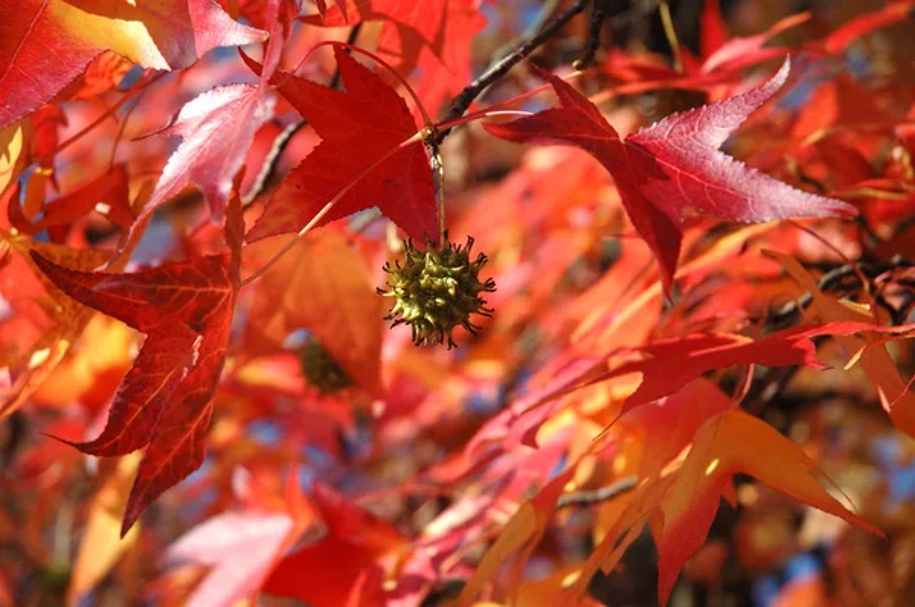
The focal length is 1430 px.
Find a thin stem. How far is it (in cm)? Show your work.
Location: (328, 209)
Edges: (241, 285), (423, 131)
Size in the image = sqrt((423 - 241)^2 + (285 - 131)^2) = 238 px
True size: about 6.8 cm
Distance = focal length * true size / size in the image = 1430 * 6.8 / 238 = 40.9 cm
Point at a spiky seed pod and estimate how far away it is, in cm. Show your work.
Location: (436, 290)
Edges: (391, 325), (482, 253)
Size in the image = sqrt((482 - 391)^2 + (325 - 253)^2) = 116 px
True size: about 3.5 cm
Distance = focal length * true size / size in the image = 1430 * 3.5 / 116 = 43.1 cm
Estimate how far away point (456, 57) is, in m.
0.480
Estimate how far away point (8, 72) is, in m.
0.382
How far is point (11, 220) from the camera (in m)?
0.447
